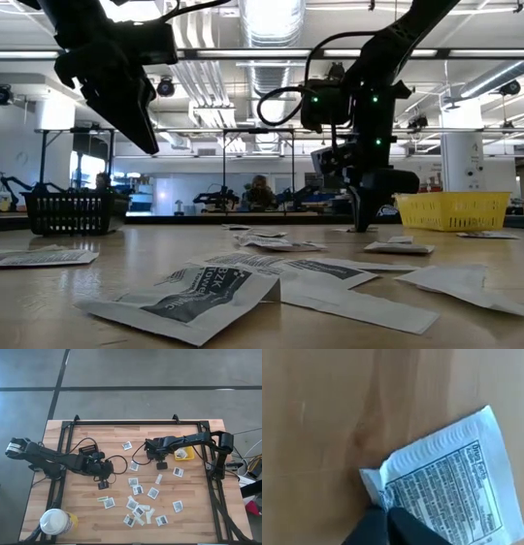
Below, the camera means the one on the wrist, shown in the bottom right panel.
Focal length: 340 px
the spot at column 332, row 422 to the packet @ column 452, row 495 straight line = 4.3 cm
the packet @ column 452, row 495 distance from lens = 10.6 cm
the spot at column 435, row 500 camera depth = 10.5 cm
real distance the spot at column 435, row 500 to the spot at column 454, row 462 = 1.3 cm
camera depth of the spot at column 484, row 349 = 10.1 cm
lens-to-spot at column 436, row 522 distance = 10.7 cm
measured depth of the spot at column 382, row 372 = 9.3 cm
